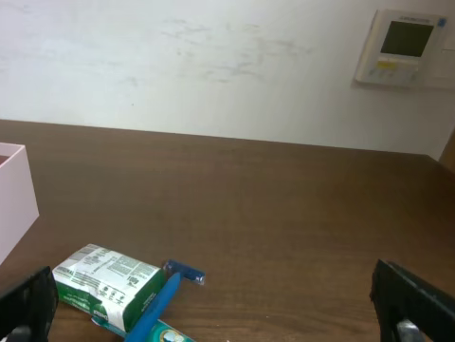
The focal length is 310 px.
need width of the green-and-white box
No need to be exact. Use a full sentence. The physical width of the green-and-white box comes out to 5 centimetres.
